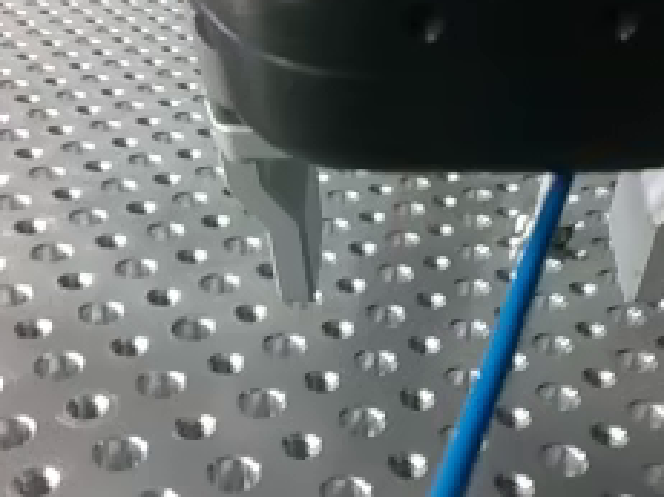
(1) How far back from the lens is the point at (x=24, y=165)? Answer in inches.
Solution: 10.0
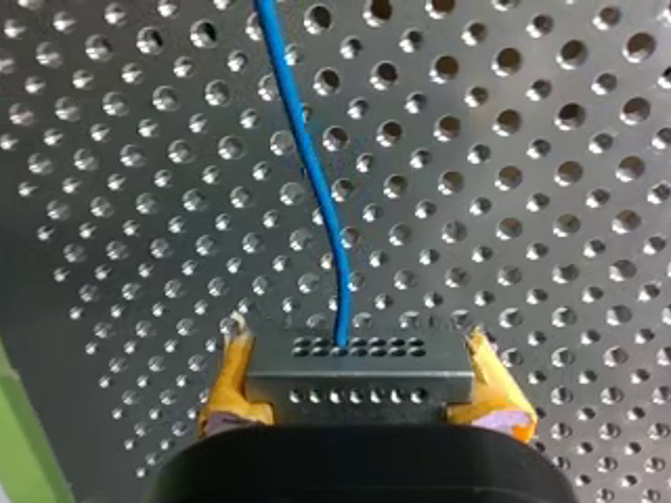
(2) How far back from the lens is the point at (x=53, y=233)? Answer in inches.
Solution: 10.7
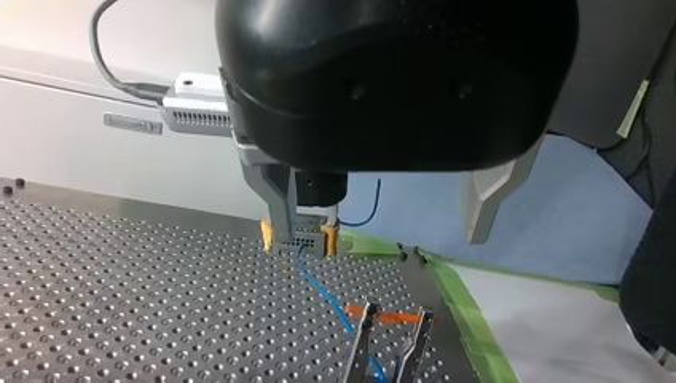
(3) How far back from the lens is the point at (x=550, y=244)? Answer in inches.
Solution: 32.4
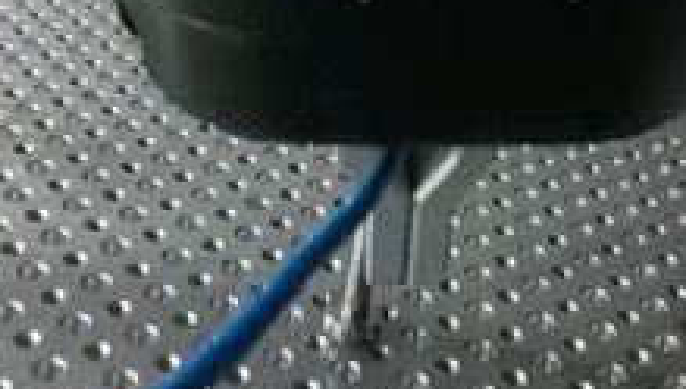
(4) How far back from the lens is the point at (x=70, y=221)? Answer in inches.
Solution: 12.5
